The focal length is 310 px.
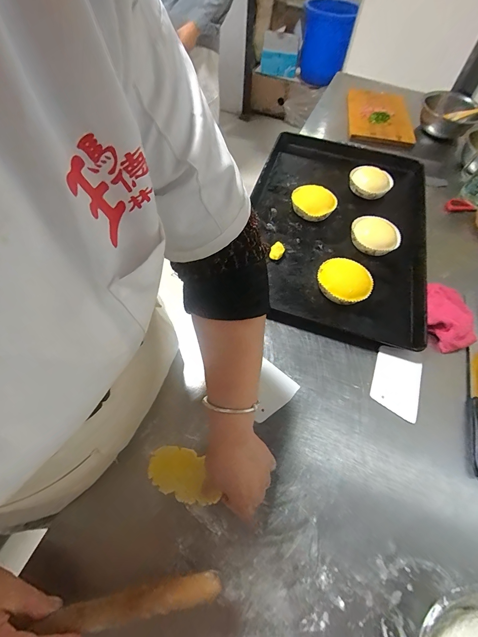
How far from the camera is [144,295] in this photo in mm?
228

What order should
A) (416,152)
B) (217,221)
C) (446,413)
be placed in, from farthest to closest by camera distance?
1. (416,152)
2. (446,413)
3. (217,221)

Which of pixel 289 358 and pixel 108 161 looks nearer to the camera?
pixel 108 161

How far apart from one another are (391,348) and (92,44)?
572 millimetres

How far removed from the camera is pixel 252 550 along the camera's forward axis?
399 millimetres

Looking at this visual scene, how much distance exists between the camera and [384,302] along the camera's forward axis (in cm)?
61.2

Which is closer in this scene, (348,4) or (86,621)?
(86,621)

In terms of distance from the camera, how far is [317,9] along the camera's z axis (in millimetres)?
1961

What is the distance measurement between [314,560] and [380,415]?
23.1 centimetres

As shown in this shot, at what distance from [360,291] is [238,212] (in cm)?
37.9

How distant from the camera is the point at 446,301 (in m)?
0.585

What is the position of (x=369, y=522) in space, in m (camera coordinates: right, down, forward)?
(0.181, 0.282, 0.425)

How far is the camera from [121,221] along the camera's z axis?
199 millimetres

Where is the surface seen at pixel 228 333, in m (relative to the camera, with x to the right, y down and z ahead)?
(-0.011, 0.016, 0.329)

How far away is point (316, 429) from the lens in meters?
0.487

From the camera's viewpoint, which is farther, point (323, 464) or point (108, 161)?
point (323, 464)

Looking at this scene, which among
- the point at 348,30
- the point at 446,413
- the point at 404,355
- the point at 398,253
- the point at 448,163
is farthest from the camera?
the point at 348,30

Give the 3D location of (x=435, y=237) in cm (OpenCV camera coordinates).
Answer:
(58.2, -23.9, 91.2)

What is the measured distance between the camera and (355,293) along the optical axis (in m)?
0.590

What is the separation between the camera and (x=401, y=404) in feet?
1.685

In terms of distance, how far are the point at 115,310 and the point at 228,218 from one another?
0.458 feet

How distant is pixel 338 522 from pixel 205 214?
1.430 ft

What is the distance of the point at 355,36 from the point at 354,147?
1163 millimetres
